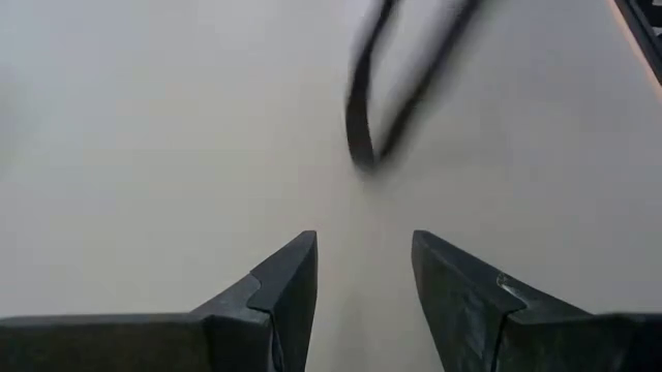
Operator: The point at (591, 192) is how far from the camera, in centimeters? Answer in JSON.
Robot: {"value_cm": 20}
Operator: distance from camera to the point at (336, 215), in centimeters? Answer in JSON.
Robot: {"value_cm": 18}
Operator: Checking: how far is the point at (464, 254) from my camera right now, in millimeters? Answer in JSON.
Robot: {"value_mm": 87}
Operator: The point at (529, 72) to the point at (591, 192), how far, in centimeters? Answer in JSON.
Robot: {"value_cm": 11}
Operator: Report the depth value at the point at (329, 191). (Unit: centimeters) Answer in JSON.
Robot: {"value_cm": 19}
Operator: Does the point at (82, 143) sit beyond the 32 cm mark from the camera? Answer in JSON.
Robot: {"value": false}
